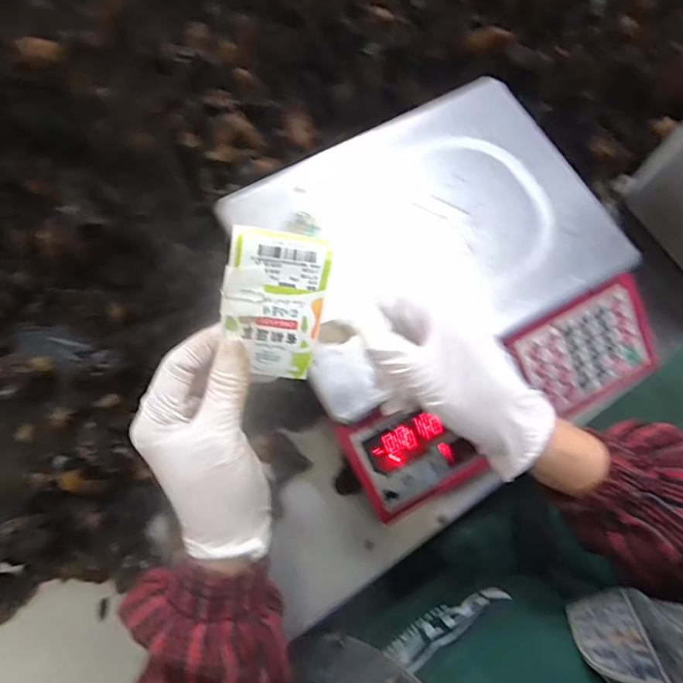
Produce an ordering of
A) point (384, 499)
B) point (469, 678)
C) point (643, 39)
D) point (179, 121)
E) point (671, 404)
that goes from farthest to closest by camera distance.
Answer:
point (671, 404) → point (643, 39) → point (179, 121) → point (384, 499) → point (469, 678)

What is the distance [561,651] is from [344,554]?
0.22 m

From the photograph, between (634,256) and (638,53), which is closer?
(634,256)

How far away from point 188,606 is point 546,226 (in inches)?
15.60

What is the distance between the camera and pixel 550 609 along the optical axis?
0.956 feet

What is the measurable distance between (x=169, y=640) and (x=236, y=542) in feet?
0.19

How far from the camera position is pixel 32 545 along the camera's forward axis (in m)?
0.38

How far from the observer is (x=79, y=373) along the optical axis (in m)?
0.46

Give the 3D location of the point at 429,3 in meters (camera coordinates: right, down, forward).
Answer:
(0.086, -0.329, 0.488)

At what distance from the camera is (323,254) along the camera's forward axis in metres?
0.26

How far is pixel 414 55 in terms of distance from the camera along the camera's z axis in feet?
1.59

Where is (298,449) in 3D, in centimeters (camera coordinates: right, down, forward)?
(-4.1, 10.1, 46.2)

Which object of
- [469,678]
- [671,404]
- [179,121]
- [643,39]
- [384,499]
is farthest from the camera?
[671,404]

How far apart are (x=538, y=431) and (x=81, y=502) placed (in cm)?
36.8

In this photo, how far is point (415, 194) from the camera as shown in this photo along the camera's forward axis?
0.45 m

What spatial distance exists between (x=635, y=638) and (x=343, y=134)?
478 mm

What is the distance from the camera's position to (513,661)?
10.10 inches

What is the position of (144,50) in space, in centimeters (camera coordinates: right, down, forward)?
(-18.4, -27.1, 46.9)

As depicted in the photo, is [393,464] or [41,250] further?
[41,250]

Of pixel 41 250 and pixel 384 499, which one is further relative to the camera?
pixel 41 250

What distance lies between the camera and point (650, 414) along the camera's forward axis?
134.9 cm

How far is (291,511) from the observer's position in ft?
1.47

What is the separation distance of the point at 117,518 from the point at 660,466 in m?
0.41
